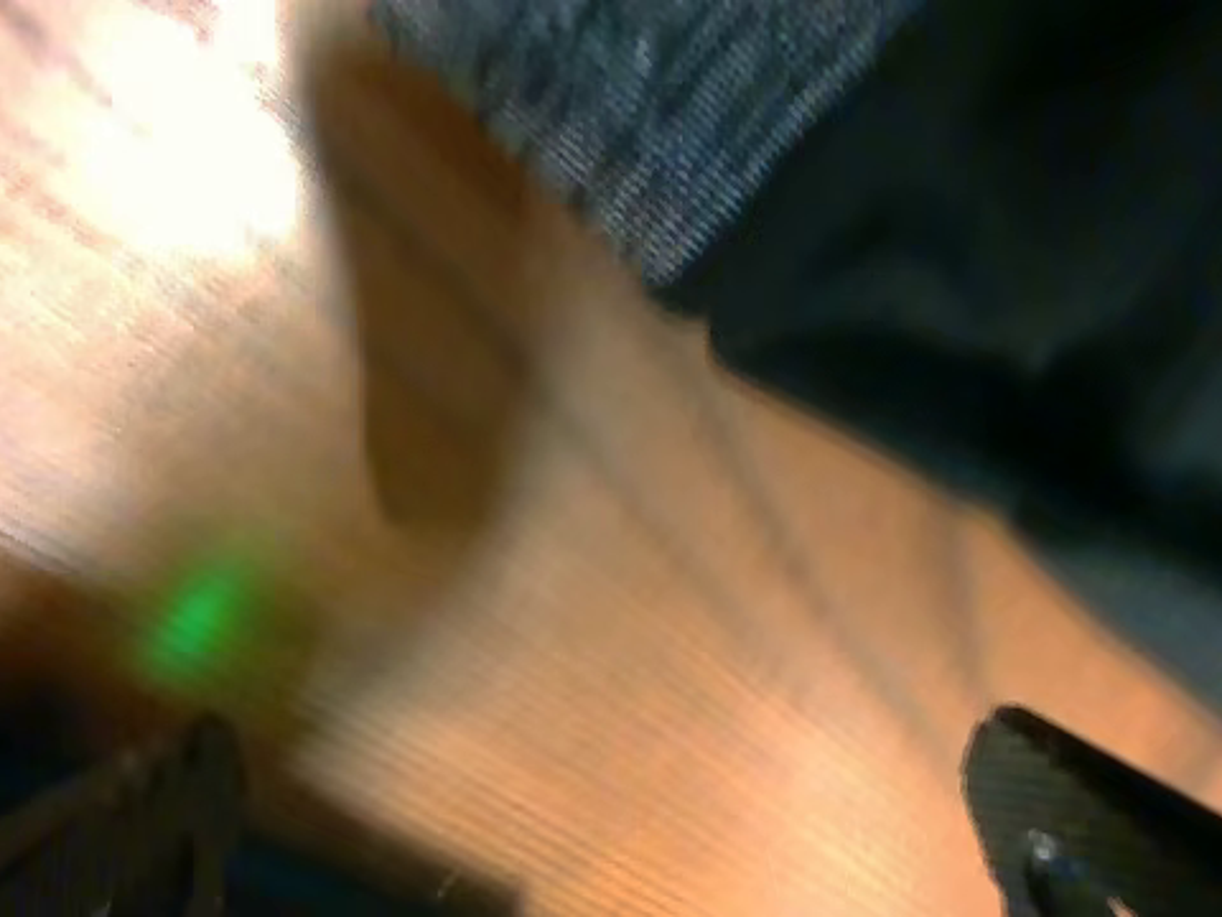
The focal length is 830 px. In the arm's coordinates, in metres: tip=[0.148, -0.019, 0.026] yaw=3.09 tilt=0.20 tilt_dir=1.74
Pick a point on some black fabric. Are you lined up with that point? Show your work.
Black fabric: at (1062, 268)
Where the gripper would land: (590, 523)
Gap right in the picture ≈ 0.059 m
Gap up in the picture ≈ 0.043 m
Picture right, in the arm's axes = (cos(yaw), sin(yaw)) = (cos(3.09), sin(3.09)) = (-0.999, 0.052)
Picture up, in the arm's axes = (-sin(yaw), cos(yaw)) = (-0.052, -0.999)
Move = gap right × picture right + gap up × picture up = 0.059 × (-0.999, 0.052) + 0.043 × (-0.052, -0.999) = (-0.061, -0.040) m
Target = tip + move = (0.148, -0.019) + (-0.061, -0.040) = (0.087, -0.059) m
Distance to move = √((-0.061)² + (-0.040)²) = 0.073 m
Lined up (within 0.02 m)? 0.073 ≥ 0.02, so no
